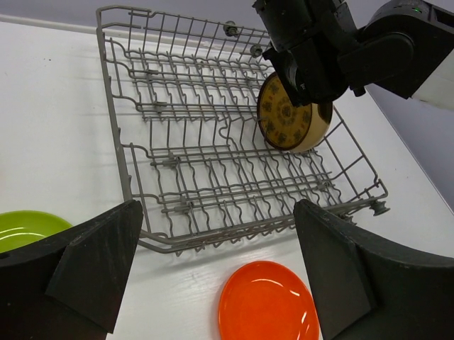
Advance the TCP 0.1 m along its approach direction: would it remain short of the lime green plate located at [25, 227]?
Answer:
no
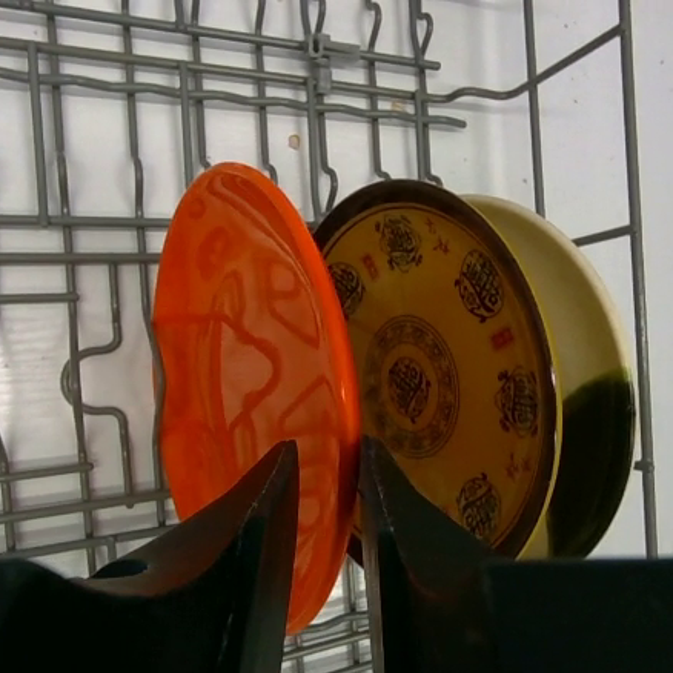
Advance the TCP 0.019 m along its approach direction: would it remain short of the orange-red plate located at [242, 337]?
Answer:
yes
